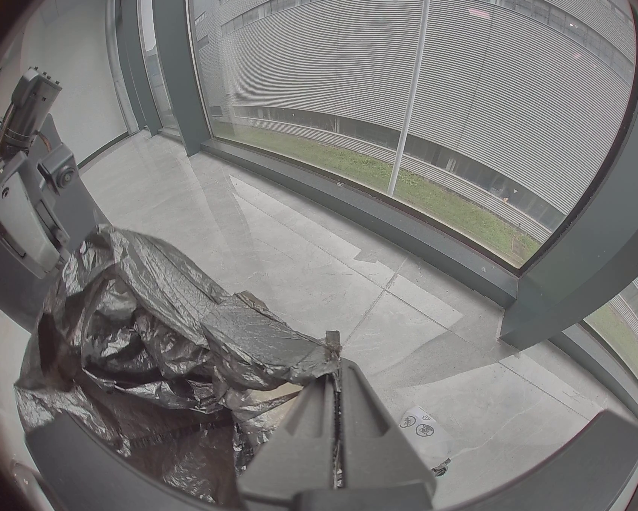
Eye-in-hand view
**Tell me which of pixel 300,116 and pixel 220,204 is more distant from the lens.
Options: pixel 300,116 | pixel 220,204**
pixel 220,204

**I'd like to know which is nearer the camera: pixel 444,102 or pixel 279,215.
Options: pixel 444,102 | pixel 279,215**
pixel 444,102

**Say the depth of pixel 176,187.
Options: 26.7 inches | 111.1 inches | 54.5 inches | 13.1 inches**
26.7 inches

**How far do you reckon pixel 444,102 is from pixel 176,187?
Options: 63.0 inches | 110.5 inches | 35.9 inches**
35.9 inches

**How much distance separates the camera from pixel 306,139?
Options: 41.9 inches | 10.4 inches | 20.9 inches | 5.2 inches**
20.9 inches

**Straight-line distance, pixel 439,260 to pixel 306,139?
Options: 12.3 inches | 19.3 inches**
19.3 inches

